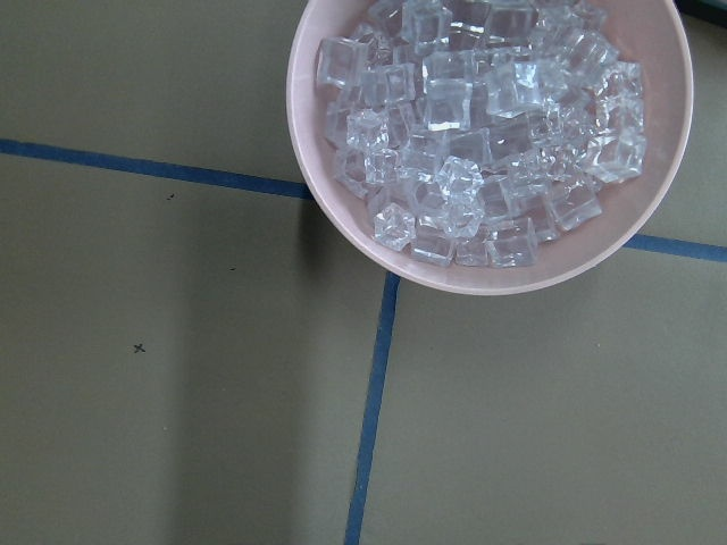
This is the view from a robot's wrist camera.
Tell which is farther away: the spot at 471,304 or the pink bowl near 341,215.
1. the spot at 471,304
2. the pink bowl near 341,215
1.
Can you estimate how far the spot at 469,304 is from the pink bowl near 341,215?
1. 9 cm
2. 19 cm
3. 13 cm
3.
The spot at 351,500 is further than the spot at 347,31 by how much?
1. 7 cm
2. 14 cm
1.
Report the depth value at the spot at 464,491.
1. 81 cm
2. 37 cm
2.
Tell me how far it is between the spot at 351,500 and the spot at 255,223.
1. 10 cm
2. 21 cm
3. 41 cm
2.
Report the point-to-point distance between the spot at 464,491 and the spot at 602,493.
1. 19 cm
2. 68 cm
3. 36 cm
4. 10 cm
4.
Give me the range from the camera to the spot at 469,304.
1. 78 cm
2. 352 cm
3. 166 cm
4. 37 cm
4.
